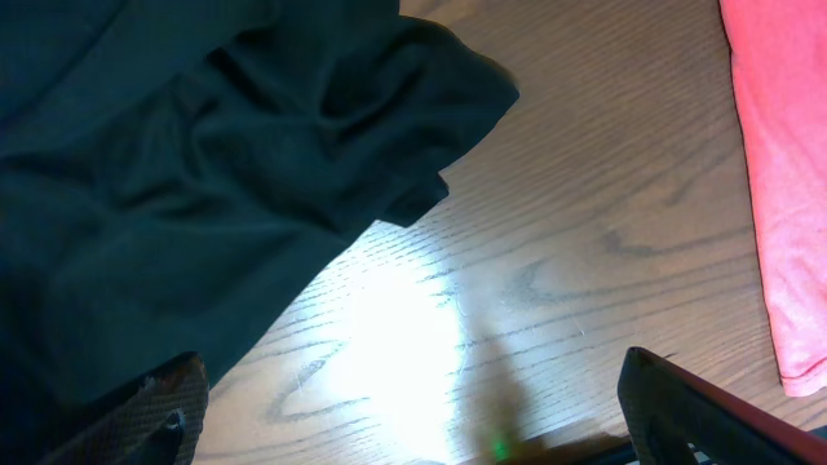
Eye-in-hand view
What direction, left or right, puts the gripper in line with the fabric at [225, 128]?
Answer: left
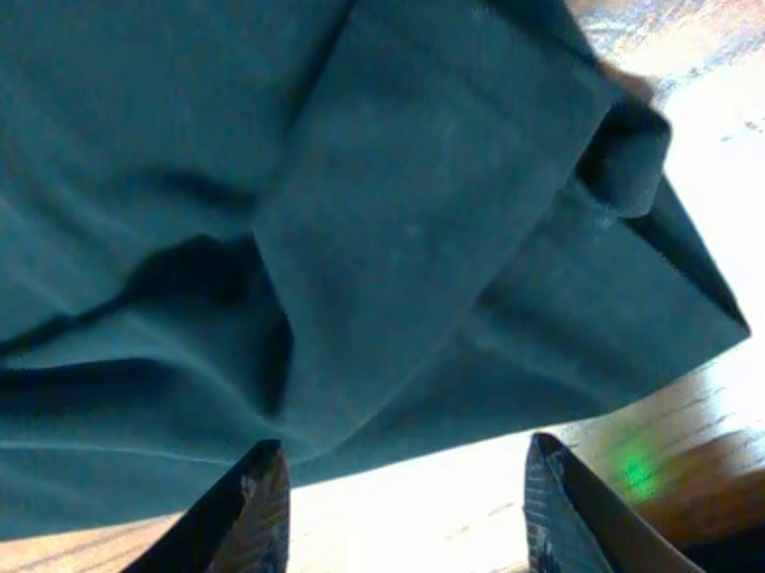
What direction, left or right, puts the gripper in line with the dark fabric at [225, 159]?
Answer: left
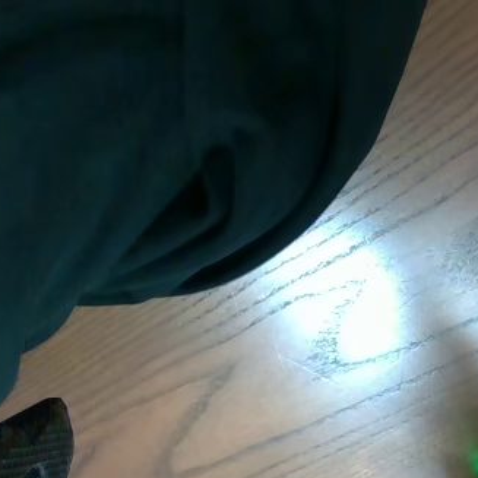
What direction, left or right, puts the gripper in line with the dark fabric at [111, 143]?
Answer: left
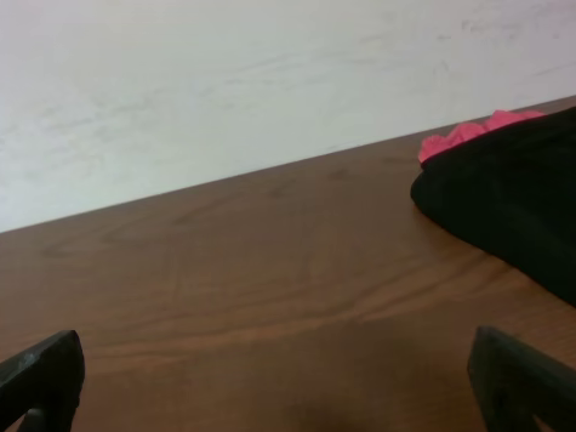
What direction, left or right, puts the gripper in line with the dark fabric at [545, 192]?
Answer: right
